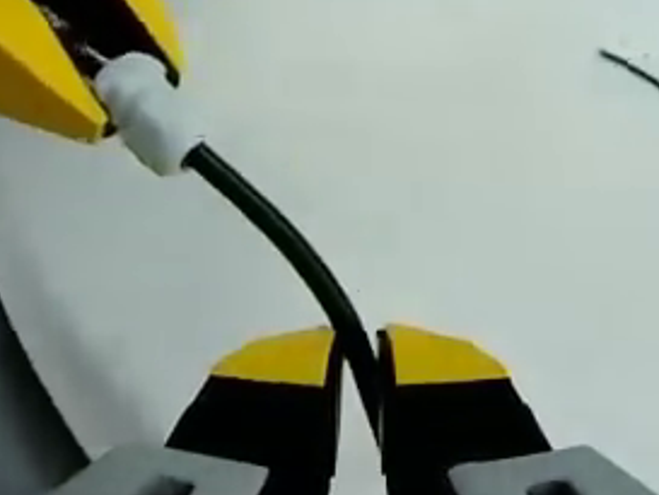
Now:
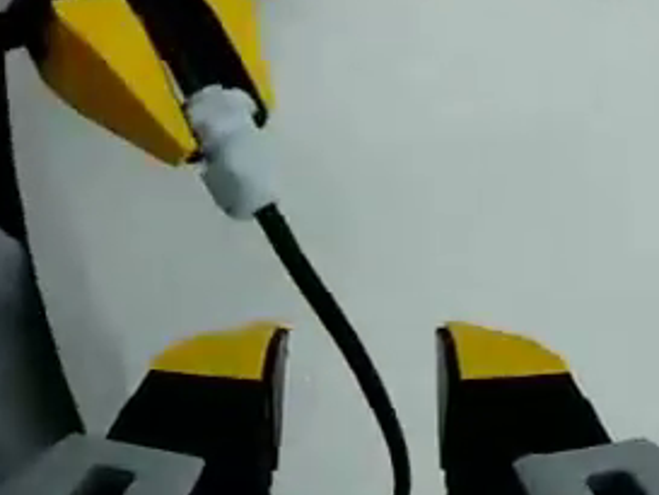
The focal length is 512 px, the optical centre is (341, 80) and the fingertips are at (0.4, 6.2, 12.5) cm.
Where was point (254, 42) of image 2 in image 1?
[158, 7]
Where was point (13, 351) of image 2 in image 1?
out of view
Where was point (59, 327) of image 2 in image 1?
[35, 353]
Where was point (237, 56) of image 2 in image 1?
[142, 25]
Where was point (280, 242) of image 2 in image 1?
[219, 178]
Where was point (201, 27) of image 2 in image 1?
[102, 3]
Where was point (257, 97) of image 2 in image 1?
[167, 61]
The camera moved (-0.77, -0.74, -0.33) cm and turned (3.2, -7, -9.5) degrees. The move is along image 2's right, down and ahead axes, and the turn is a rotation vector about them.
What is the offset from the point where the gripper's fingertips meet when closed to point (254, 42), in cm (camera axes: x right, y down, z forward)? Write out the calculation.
In image 1: (158, 7)
Lens distortion: too large to triangulate
Estimated depth ≈ 14.7 cm
Right of the camera = (x - centre x) × depth / focal length = (254 - 341) × 14.7 / 512 = -2.5 cm
Down from the camera = (y - centre y) × depth / focal length = (42 - 80) × 14.7 / 512 = -1.1 cm
Offset = (right, down, depth) - fingertips = (-2.5, -1.1, 14.7) - (0.4, 6.2, 12.5) = (-2.9, -7.3, 2.2) cm
Would the fingertips close on that exact spot? no
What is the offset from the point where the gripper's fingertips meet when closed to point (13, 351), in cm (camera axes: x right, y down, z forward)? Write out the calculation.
In image 1: out of view, so can't triangulate
Estimated depth ≈ 22.9 cm
Right of the camera ≈ -19.8 cm
Down from the camera ≈ 16.3 cm
Offset = (right, down, depth) - fingertips = (-19.8, 16.3, 22.9) - (0.4, 6.2, 12.5) = (-20.2, 10.1, 10.4) cm
Would the fingertips close on that exact spot? no
